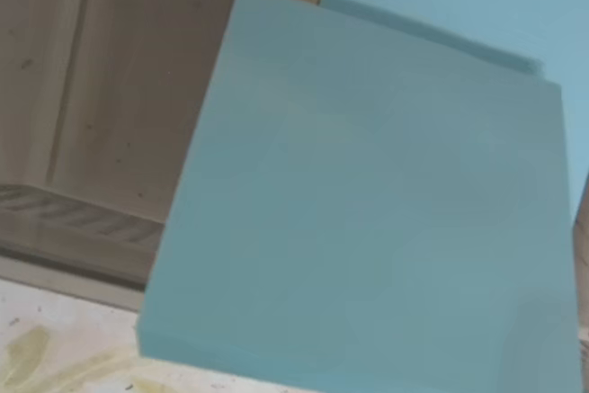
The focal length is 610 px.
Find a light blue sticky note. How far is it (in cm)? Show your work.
Pixel: (365, 266)
Endpoints: (184, 168), (571, 248)
Span in pixels = √((571 − 184)² + (248 − 168)²) = 395 px
Real span ≈ 7.5 cm
Depth = focal length × real span ÷ span in pixels = 610 × 7.5 ÷ 395 = 11.6 cm
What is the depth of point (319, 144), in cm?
11.7
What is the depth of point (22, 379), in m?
0.174
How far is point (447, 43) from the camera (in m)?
0.142
